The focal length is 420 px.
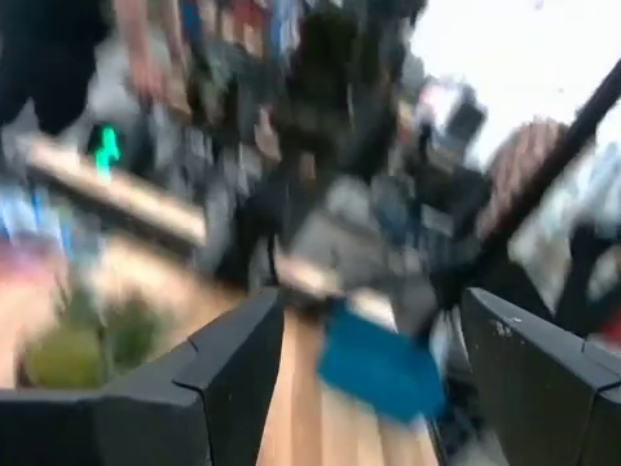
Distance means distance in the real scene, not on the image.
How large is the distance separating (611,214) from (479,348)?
2825 mm

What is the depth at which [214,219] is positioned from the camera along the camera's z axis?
0.798m

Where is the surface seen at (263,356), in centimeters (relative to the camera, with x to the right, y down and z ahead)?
(-0.9, 2.5, 8.5)

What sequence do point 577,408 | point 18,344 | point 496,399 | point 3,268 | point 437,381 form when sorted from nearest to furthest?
point 577,408
point 496,399
point 18,344
point 3,268
point 437,381

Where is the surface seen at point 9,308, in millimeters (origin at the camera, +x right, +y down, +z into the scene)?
(-320, 81, 465)

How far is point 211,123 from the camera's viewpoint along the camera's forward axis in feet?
1.043

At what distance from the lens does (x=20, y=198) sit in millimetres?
604

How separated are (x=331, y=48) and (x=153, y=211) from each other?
549 mm

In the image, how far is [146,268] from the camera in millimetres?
634

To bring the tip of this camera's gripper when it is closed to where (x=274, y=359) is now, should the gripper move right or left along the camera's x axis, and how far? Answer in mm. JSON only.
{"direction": "left", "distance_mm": 26}

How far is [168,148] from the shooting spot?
2538 millimetres

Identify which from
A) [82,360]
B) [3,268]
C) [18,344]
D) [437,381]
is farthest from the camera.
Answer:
[437,381]

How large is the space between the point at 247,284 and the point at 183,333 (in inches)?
6.49

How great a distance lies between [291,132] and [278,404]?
0.357m

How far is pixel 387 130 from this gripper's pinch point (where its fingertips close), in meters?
0.216

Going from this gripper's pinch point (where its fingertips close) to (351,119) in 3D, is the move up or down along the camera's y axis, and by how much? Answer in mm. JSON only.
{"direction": "up", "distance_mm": 99}

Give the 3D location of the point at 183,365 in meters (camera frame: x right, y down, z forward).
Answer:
(-0.019, 0.020, 0.065)

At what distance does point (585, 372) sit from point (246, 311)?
62 mm

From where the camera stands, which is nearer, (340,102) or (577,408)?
(577,408)

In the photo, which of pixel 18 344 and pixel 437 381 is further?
pixel 437 381

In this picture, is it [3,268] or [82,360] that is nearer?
[82,360]

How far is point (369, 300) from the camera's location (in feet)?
2.884

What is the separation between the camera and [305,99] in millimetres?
316

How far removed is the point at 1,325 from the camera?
17.50 inches

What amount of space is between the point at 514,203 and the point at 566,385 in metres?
0.654

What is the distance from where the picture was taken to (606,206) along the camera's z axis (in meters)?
2.390

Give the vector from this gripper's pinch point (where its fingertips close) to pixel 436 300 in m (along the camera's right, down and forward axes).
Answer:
(0.204, 0.099, 0.610)
